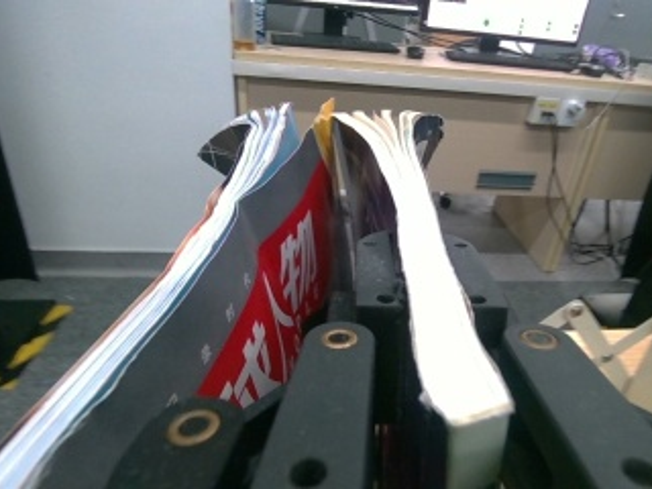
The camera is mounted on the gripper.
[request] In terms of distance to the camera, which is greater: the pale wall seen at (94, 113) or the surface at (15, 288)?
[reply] surface at (15, 288)
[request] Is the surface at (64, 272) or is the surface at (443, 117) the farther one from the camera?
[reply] surface at (64, 272)
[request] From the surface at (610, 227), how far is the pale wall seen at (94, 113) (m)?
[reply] 2.12
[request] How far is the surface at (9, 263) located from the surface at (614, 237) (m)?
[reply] 2.33
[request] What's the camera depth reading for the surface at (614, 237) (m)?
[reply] 1.93
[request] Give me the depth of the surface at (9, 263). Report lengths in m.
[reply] 1.38
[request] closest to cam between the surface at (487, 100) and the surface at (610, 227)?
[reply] surface at (487, 100)
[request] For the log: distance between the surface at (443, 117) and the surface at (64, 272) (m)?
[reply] 1.44
